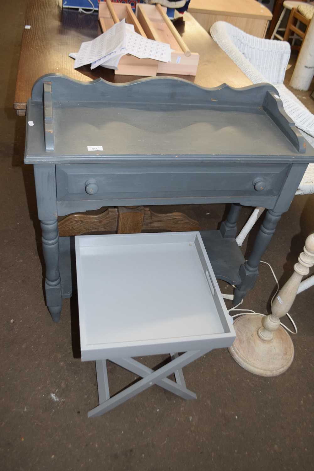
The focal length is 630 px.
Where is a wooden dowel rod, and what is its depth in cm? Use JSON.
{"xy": [173, 30], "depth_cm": 238.3}
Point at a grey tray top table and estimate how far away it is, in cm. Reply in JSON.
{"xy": [147, 307], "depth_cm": 197.5}
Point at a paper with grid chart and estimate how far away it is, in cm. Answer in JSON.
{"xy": [119, 48], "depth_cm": 213.7}
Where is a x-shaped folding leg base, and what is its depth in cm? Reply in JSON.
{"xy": [145, 381], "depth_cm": 200.2}
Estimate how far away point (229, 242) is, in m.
2.606
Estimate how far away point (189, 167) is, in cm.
194.5
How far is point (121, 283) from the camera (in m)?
2.023
